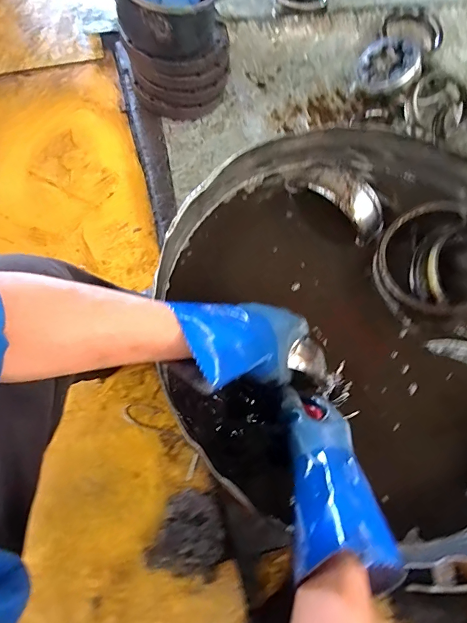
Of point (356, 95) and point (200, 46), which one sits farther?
point (356, 95)

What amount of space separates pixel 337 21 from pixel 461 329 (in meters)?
1.018

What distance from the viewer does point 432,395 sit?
54.0 centimetres

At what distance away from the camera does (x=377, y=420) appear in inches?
20.80

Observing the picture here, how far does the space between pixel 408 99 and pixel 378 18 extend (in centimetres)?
30.7

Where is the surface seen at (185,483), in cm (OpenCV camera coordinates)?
(-9.7, 34.6, 80.5)

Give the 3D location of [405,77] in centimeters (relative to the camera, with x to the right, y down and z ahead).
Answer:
(43.7, -59.4, 101.6)

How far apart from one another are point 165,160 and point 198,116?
162 millimetres

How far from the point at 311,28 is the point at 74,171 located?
0.775m

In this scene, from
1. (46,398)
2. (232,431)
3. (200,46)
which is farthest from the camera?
(200,46)

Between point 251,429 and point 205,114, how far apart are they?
867 millimetres

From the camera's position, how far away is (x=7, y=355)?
317mm

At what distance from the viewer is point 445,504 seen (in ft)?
1.623

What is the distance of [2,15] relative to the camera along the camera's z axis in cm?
112.7

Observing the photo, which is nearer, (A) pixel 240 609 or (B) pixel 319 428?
(B) pixel 319 428

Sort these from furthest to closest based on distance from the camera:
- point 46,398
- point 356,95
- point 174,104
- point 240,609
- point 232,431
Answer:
point 356,95 > point 174,104 > point 240,609 > point 232,431 > point 46,398

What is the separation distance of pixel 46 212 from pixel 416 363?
877mm

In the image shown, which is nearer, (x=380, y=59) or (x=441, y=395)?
(x=441, y=395)

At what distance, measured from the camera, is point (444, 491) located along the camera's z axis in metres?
0.499

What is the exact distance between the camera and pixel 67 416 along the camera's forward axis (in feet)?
2.754

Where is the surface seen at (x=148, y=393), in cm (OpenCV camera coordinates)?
(-18.3, 17.6, 85.7)

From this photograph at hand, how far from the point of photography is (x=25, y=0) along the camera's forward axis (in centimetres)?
114.2

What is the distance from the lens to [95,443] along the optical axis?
0.823 meters
